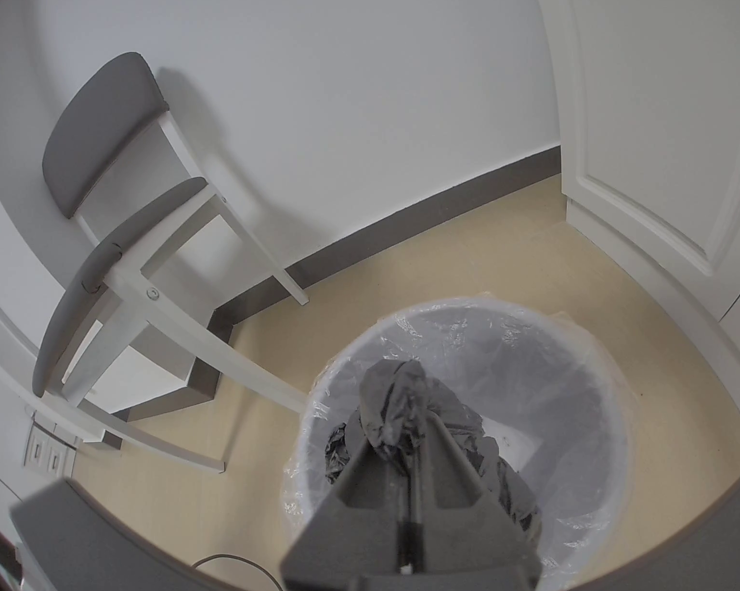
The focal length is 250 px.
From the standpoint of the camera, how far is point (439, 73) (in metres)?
0.42

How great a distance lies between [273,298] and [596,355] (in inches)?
31.99

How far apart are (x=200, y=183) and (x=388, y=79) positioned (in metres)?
0.44

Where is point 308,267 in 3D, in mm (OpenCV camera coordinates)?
(-184, -83, 737)

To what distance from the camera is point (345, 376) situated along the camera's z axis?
0.716 ft

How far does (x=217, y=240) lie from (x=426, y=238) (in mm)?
587

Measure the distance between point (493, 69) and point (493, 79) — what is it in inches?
0.94

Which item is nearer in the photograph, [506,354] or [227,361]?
[506,354]

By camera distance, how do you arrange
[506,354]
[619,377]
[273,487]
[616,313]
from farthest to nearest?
[273,487] > [616,313] > [619,377] > [506,354]

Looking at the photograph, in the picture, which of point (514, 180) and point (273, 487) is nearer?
point (273, 487)

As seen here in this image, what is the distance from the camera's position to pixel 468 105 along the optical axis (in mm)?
465

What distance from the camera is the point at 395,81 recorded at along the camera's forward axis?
1.407ft

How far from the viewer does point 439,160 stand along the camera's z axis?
1.836 feet

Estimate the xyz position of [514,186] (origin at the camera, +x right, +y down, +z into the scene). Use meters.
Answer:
(0.417, -0.319, 0.613)

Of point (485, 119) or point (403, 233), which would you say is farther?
point (403, 233)

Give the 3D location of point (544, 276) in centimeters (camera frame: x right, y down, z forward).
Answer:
(34.9, -3.5, 42.6)

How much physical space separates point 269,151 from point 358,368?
53.8 centimetres

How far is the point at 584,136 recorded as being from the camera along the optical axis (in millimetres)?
278

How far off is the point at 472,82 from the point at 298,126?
41.4 centimetres

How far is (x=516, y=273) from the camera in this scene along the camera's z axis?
46.3cm

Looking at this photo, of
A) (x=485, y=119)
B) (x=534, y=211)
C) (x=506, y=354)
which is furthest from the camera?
(x=534, y=211)

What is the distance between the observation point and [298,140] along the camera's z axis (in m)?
0.50

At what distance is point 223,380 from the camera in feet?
2.26
